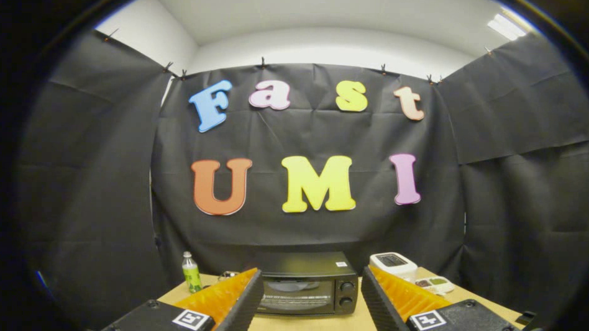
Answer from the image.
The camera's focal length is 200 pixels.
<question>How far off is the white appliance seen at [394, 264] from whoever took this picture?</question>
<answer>0.520 m.</answer>
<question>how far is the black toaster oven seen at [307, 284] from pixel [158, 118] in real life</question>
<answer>1.315 m.</answer>
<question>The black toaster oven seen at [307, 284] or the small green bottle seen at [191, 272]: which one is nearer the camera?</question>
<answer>The black toaster oven.</answer>
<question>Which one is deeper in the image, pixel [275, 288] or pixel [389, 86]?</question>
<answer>Pixel [389, 86].</answer>
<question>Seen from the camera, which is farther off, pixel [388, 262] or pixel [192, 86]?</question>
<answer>Pixel [192, 86].</answer>
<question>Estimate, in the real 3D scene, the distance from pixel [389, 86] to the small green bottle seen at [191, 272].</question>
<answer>1.622 m.</answer>
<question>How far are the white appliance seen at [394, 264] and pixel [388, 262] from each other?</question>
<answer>0.035 m.</answer>
